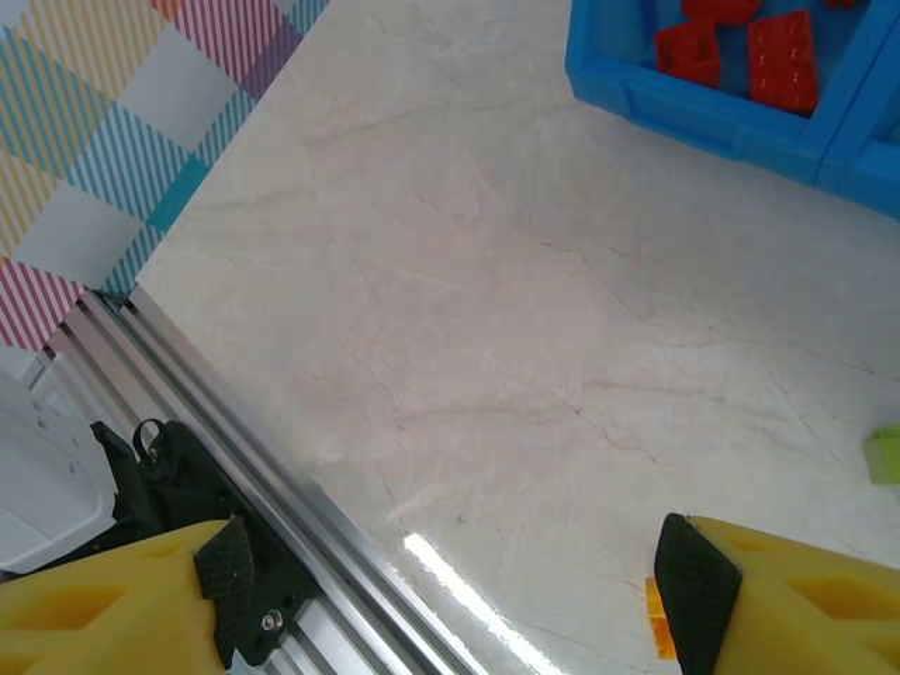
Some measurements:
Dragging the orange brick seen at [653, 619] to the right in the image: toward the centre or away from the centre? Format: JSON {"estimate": "away from the centre"}
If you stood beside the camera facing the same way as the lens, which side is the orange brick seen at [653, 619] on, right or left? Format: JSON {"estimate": "right"}
